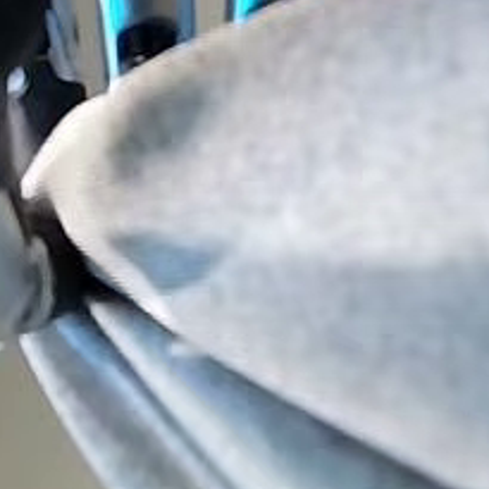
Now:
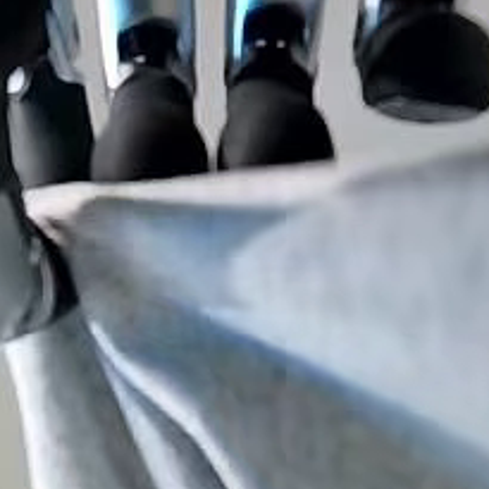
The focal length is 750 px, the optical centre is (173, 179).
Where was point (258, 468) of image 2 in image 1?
out of view
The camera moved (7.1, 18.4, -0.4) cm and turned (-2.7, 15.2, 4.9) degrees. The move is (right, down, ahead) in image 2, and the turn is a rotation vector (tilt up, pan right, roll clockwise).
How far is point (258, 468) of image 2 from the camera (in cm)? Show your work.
Match in image 1: out of view, so can't triangulate
Depth by eye ≈ 9.0 cm
